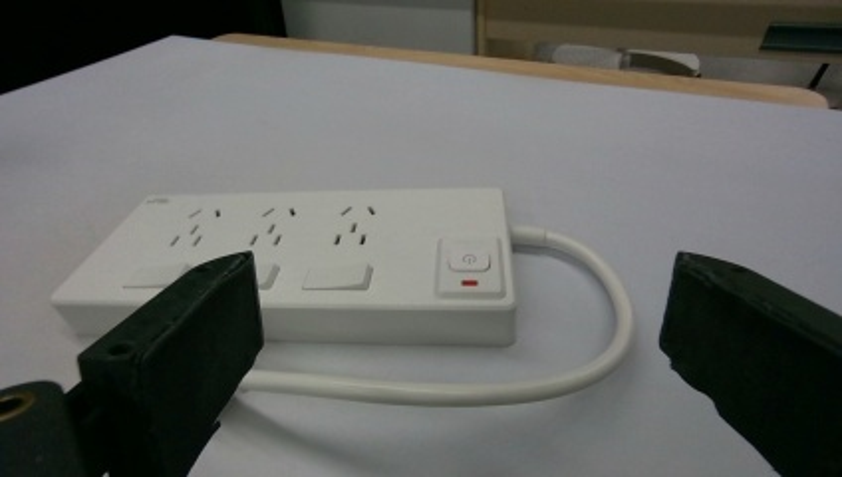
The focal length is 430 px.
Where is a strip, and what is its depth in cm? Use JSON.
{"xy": [300, 261], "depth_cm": 20.2}
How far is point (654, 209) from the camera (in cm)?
24.5
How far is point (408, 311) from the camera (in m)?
0.18
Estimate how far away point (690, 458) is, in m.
0.14
